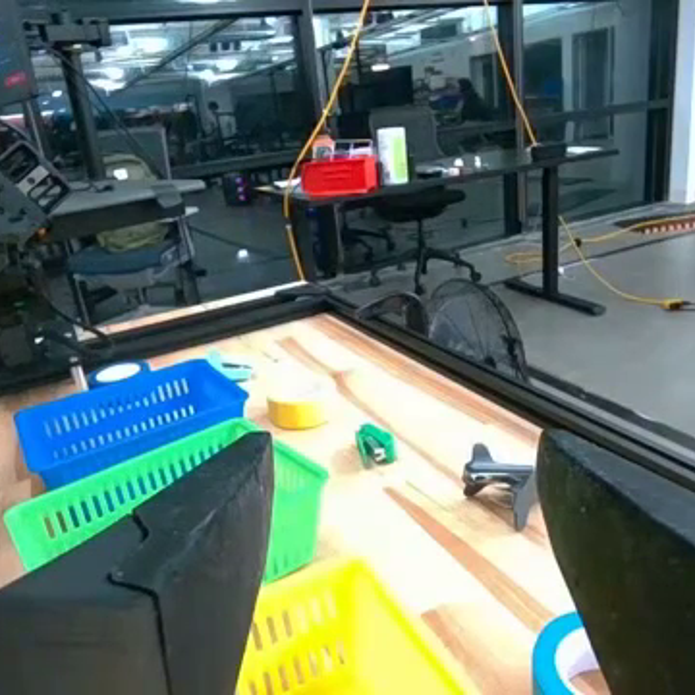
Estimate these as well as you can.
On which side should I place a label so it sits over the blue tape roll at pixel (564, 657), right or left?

right

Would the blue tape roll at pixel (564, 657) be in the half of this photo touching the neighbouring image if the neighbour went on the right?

yes

